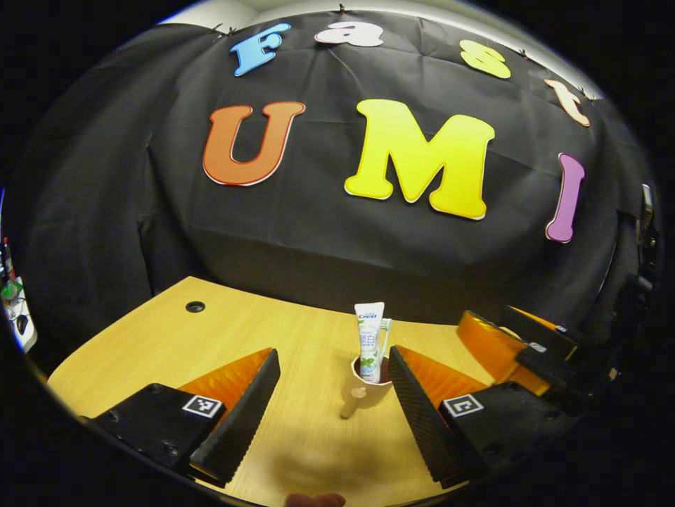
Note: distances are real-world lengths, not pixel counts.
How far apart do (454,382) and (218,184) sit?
0.62 m

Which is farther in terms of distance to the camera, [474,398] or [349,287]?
[349,287]

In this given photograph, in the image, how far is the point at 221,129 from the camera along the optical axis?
1.525ft

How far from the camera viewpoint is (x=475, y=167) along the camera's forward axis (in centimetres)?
41.4

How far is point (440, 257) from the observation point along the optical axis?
0.48 m

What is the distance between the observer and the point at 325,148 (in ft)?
1.52

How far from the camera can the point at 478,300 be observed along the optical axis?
0.51 meters

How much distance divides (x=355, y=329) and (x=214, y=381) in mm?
438

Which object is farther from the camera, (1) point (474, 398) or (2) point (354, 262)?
(2) point (354, 262)

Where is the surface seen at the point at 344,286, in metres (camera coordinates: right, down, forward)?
(0.016, 0.090, 0.538)

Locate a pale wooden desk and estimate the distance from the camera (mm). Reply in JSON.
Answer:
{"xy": [207, 317], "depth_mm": 431}

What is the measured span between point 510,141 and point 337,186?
0.48 m

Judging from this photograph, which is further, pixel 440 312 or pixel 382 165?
pixel 440 312

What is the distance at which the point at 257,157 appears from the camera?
1.580 feet

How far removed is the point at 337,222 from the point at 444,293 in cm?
33.6

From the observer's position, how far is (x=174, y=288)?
50.0 cm

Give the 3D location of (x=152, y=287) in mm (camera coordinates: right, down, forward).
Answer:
(-618, 124, 552)

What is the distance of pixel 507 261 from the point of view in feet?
1.54
